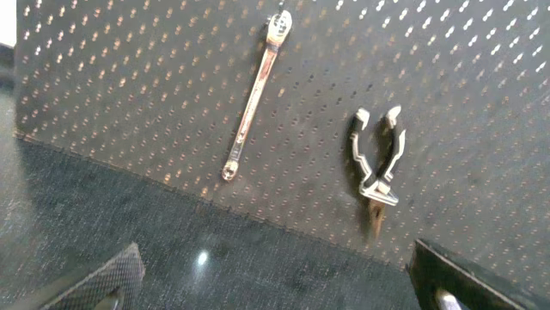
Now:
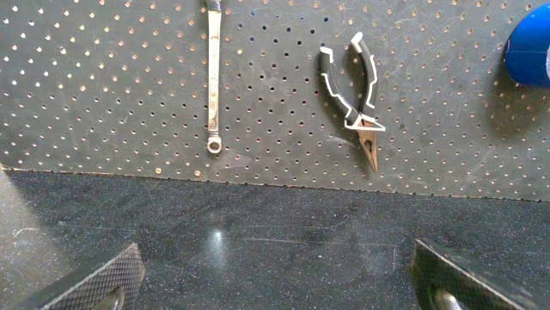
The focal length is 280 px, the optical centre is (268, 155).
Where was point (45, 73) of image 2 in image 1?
[93, 57]
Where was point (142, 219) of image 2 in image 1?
[140, 223]
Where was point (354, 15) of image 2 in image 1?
[396, 91]
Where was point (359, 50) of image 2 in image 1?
[394, 122]
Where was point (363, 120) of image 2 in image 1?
[378, 186]
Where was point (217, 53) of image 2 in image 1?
[261, 88]
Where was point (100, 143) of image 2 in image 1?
[119, 136]
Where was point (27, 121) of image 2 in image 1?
[58, 96]
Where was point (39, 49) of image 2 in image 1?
[95, 35]
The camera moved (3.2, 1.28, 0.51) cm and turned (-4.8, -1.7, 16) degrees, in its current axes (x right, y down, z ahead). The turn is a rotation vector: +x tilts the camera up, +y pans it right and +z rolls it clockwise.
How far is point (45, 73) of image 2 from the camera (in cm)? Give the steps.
In image 1: (93, 57)
Lens distortion: small
Without the rotation = (93, 57) rotated by (4.8, 1.7, -16) degrees = (77, 84)
Shift in x = 77 - 45 = 32 px
Pixels from centre = 77 - 268 = -191 px
Depth = (focal length * move right - pixels from centre * move ahead) / shift = (280 * 3.2 - (-191) * 0.51) / 32 = (896 - (-97.41)) / 32 = 993.41 / 32 = 31.0 cm
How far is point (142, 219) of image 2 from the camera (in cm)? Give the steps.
In image 1: (140, 223)
Lens distortion: small
Without the rotation = (140, 223) rotated by (4.8, 1.7, -16) degrees = (172, 228)
Shift in x = 172 - 142 = 30 px
Pixels from centre = 172 - 268 = -96 px
Depth = (focal length * move right - pixels from centre * move ahead) / shift = (280 * 3.2 - (-96) * 0.51) / 30 = (896 - (-48.96)) / 30 = 944.96 / 30 = 31.5 cm
